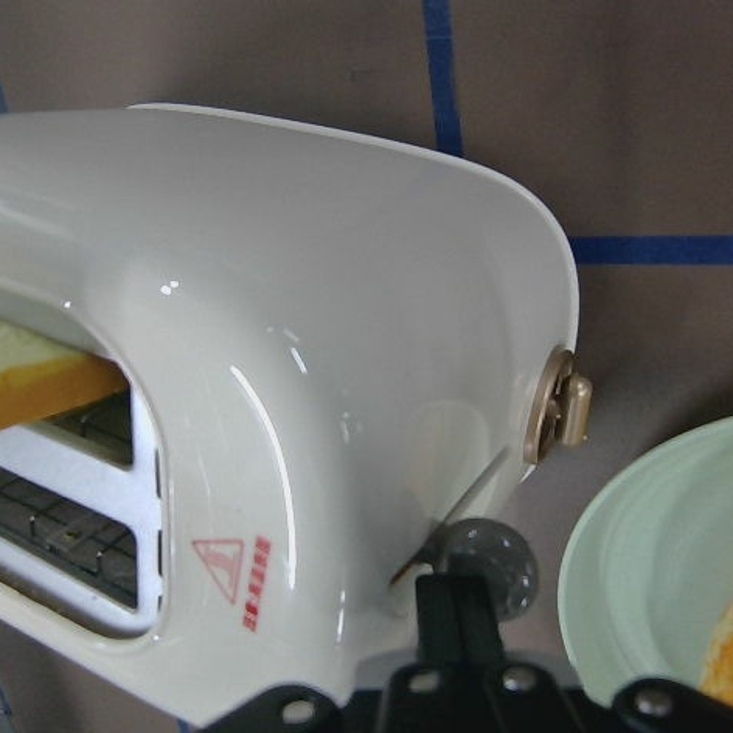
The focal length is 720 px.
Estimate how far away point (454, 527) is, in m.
0.160
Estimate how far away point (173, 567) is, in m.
0.160
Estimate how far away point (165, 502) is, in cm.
15.3
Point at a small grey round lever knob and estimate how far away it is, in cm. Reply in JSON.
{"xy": [496, 564], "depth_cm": 15.2}
